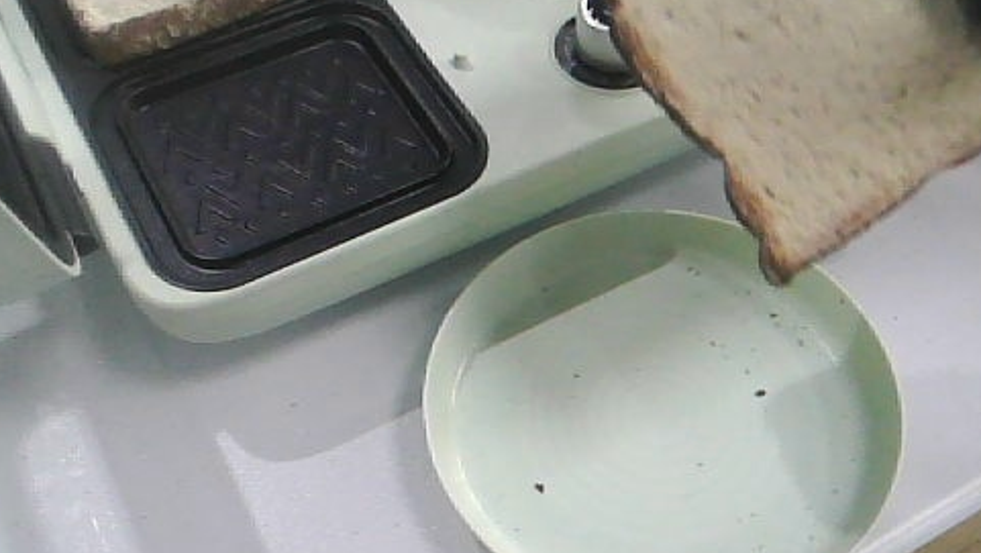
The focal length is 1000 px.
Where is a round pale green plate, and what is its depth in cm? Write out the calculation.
Location: (665, 429)
Endpoints: (425, 417), (900, 417)
Size in pixels = 900 - 425 = 475 px
Actual size ≈ 18.3 cm
Distance from the camera = focal length × actual size / size in pixels = 1000 × 18.3 / 475 = 38.5 cm
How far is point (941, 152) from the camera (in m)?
0.272
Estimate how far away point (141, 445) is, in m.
0.397
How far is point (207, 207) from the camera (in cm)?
38.3
